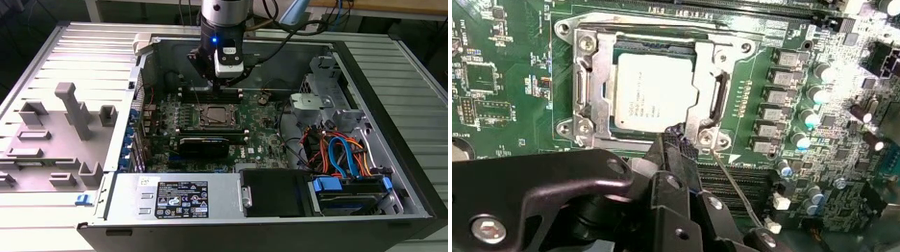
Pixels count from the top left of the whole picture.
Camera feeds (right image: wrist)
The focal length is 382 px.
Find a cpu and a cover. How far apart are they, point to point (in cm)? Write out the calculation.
Cpu: at (654, 91), depth ≈ 20.2 cm
Cover: at (599, 84), depth ≈ 20.0 cm
Gap across the image ≈ 2.9 cm
Depth gap = 20.2 − 20.0 = 0.2 cm
Distance = √(gap across the image² + depth gap²) = √(2.9² + 0.2²) = 2.9 cm
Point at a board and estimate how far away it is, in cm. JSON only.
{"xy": [480, 73], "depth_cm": 20.4}
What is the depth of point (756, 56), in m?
0.200
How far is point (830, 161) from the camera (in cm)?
23.6
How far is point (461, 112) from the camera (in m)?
0.215
